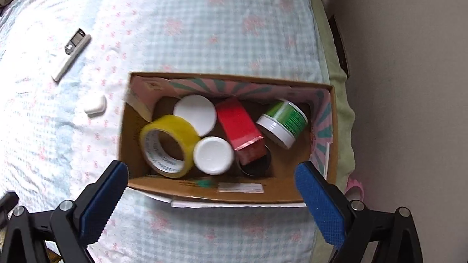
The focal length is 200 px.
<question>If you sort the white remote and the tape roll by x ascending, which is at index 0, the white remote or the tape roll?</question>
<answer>the white remote</answer>
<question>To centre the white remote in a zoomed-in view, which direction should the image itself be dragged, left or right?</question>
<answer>right</answer>
